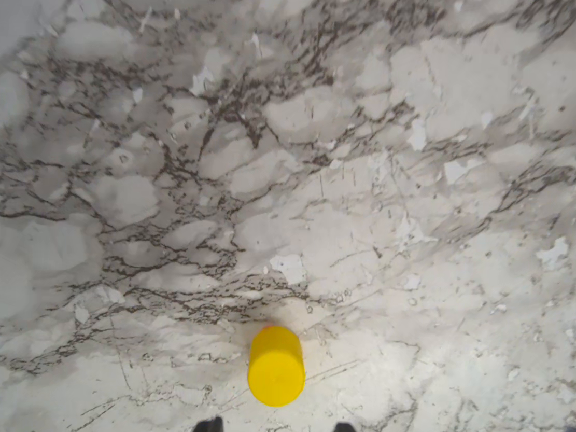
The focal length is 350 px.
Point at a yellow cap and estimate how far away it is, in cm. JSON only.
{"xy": [277, 376], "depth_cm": 15.1}
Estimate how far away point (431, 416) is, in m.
0.18
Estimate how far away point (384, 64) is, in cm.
16.0
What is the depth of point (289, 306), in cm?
17.5
